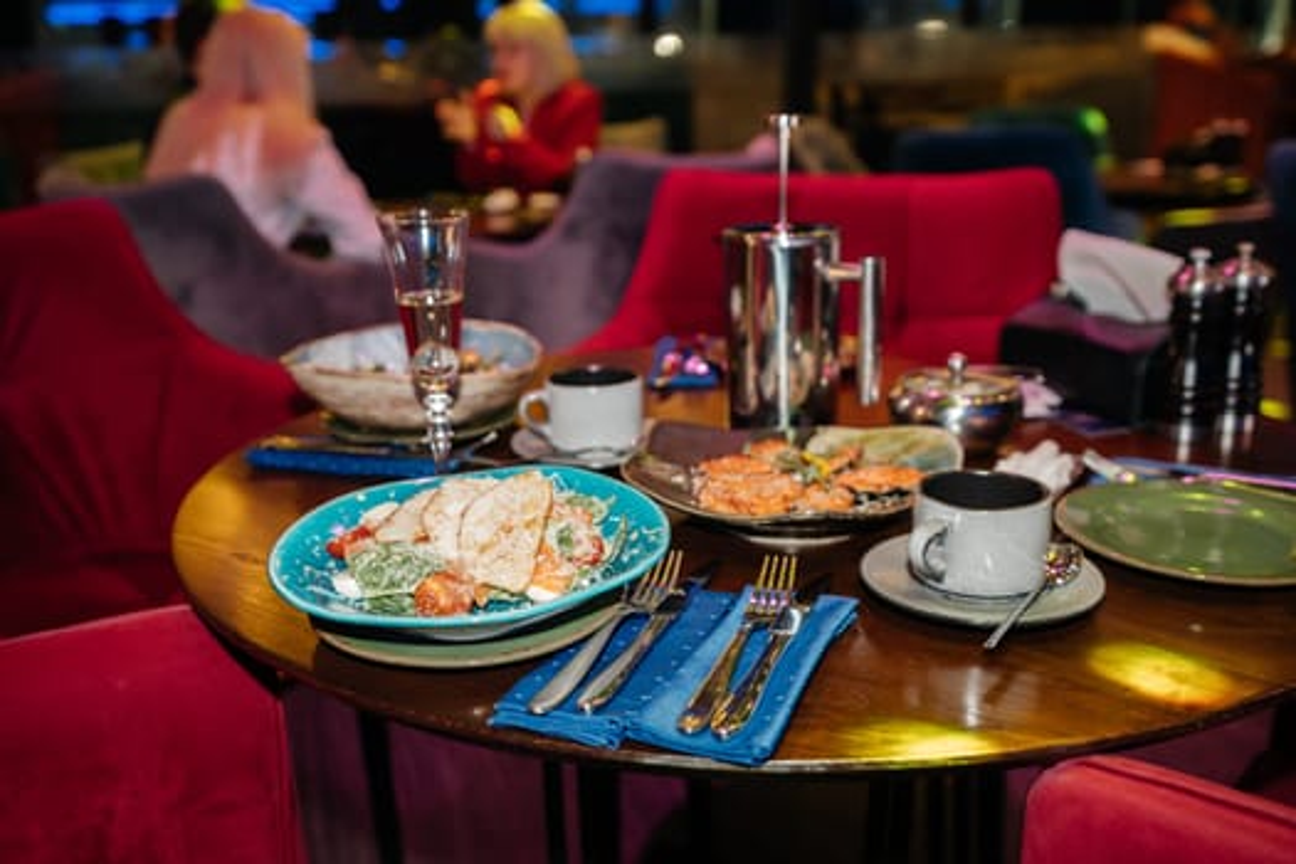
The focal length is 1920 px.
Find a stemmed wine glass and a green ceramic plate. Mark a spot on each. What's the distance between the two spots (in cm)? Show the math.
Stemmed wine glass: at (430, 307), depth ≈ 149.7 cm
Green ceramic plate: at (467, 650), depth ≈ 123.5 cm
Gap across the image ≈ 24.3 cm
Depth gap = 149.7 - 123.5 = 26.2 cm
Distance = √(gap across the image² + depth gap²) = √(24.3² + 26.2²) = 35.7 cm
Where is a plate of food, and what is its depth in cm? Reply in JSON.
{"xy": [467, 551], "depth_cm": 127.1}
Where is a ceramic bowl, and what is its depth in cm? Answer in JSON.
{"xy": [386, 376], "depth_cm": 165.5}
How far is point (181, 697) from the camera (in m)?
1.439
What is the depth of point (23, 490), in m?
2.065
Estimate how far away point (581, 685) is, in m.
1.196
